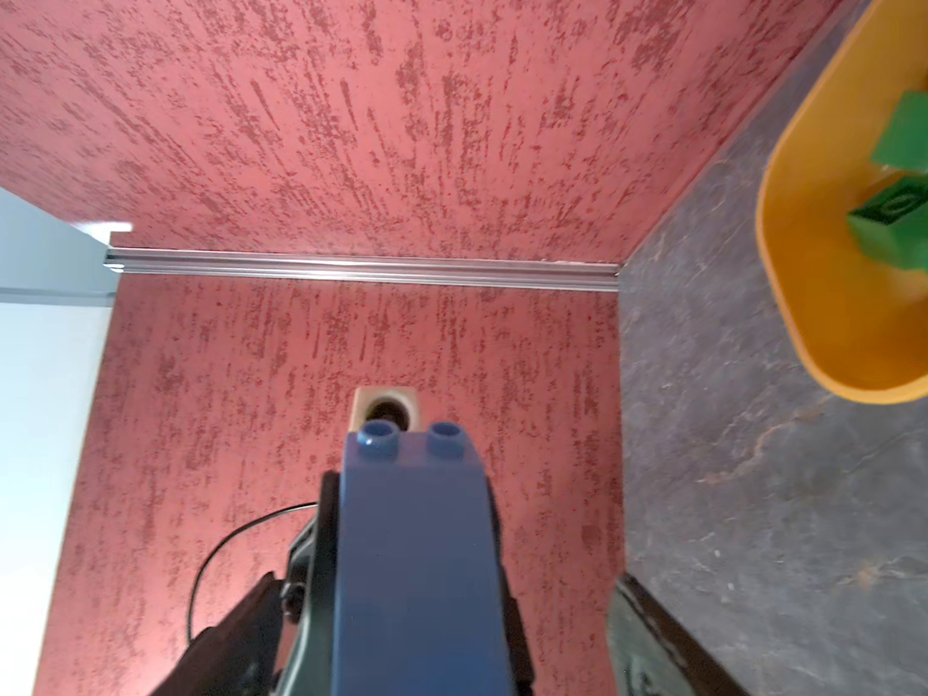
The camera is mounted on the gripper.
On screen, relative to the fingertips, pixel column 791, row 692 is lower.
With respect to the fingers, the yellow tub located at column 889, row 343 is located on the right.
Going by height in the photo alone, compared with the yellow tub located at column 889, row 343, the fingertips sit lower.
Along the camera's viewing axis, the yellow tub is 8.6 inches out.
